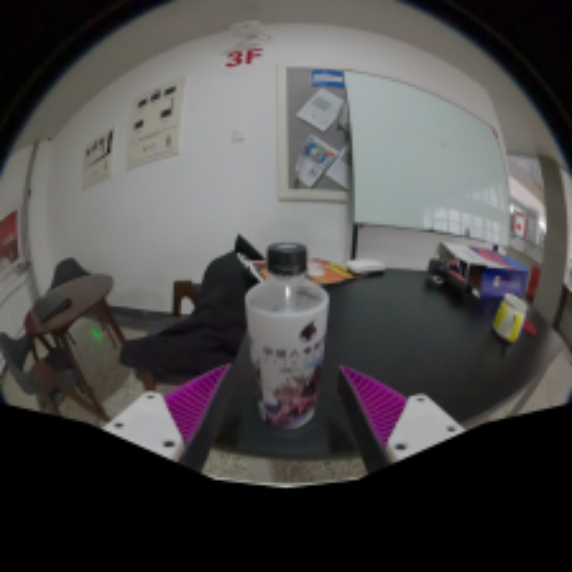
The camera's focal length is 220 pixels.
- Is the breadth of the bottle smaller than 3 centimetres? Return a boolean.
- False
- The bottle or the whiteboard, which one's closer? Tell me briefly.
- The bottle, I think.
